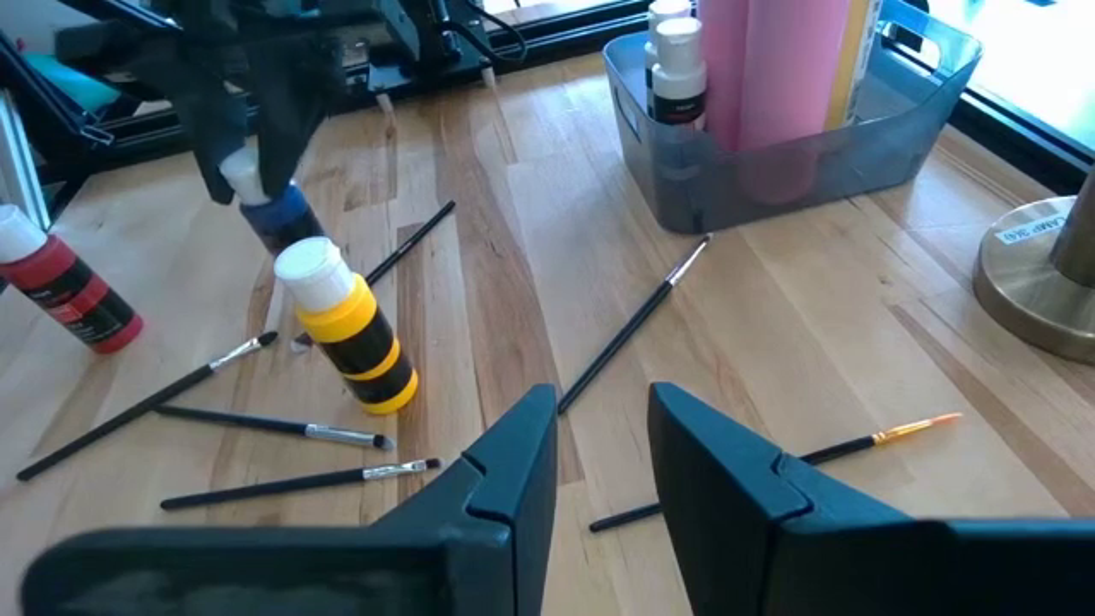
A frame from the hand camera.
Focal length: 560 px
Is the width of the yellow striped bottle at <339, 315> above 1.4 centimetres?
Yes

